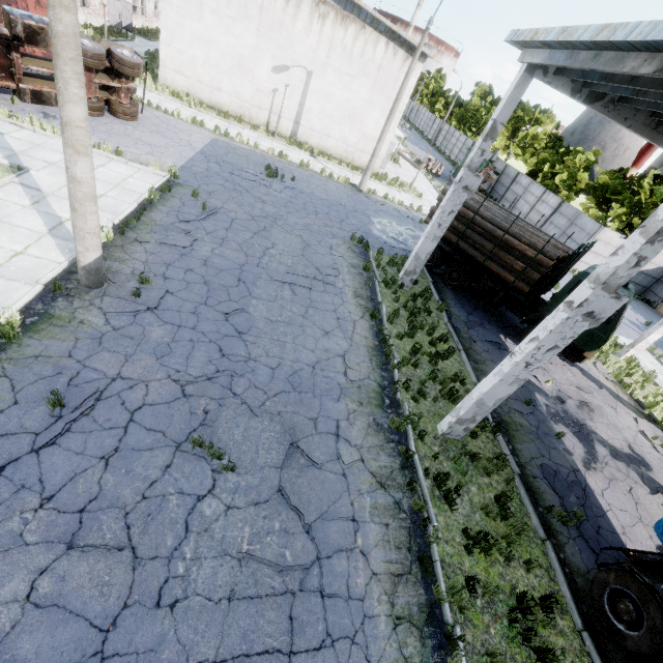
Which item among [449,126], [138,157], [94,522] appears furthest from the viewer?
[449,126]

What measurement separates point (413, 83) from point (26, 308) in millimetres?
25823

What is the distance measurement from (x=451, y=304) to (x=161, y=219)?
1181cm

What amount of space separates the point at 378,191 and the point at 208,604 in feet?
79.2

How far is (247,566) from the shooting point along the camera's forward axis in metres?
5.12

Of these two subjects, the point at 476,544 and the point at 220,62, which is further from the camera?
the point at 220,62

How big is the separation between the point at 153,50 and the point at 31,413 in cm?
3968

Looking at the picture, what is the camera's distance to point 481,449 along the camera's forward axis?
8.80m

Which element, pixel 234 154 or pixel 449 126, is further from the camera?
pixel 449 126

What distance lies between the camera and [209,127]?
20.1 metres

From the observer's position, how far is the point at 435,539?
6445 millimetres

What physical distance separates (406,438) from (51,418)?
23.5ft

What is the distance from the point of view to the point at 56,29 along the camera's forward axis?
4996mm

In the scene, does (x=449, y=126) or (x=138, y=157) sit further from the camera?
(x=449, y=126)

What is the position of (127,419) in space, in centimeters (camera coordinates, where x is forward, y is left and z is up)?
(611, 375, -161)

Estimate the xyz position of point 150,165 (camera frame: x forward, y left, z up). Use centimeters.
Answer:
(1384, 755, 694)

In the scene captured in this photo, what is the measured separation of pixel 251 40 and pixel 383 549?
2781cm

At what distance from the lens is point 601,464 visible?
10.2m

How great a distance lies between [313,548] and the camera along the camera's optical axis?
555 centimetres

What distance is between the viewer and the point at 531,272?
1287 cm

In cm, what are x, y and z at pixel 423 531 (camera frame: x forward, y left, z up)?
(657, -182, -397)

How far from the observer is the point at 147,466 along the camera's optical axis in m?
5.65

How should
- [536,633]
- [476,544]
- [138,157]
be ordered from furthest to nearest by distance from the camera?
[138,157] → [476,544] → [536,633]
